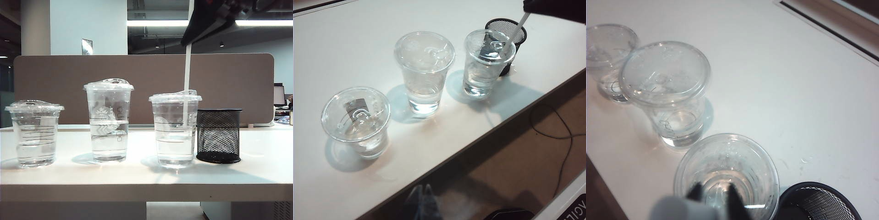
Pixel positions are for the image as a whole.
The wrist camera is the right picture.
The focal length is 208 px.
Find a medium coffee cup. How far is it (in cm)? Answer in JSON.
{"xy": [727, 174], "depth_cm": 19.5}
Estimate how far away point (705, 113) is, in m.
0.372
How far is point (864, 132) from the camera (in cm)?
37.5
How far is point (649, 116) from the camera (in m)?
0.243
